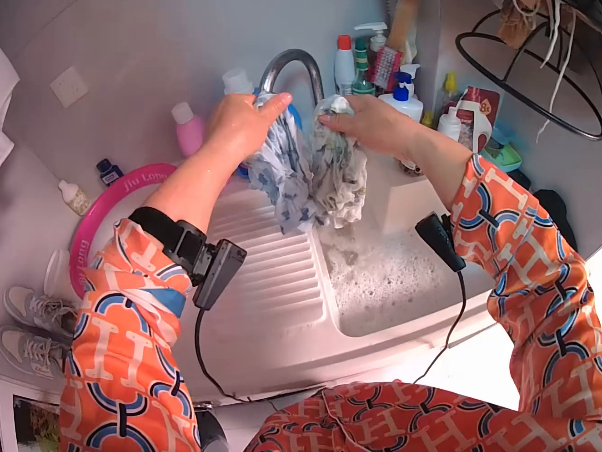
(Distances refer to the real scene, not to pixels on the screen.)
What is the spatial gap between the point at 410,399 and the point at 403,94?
503mm

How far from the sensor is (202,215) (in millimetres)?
228

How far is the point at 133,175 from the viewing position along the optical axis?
63.1 centimetres

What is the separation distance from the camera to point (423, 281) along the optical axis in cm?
57.6

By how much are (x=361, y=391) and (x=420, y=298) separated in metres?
0.31

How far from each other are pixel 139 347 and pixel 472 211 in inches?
11.77

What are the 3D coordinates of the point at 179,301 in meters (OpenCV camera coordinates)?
(-0.101, 0.062, 0.212)

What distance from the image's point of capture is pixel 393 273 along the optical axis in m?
0.60

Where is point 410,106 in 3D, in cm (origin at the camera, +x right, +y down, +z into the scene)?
(22.4, -24.8, 50.4)

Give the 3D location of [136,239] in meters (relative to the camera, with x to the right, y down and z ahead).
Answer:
(-0.122, 0.009, 0.182)

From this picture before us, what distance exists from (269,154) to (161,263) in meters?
0.20

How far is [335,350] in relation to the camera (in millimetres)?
427

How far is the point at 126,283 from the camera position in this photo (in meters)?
0.17

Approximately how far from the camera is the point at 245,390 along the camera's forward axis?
40.0 centimetres

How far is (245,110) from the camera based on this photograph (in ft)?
0.87

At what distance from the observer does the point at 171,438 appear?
13.7cm

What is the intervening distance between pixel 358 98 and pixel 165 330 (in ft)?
0.97
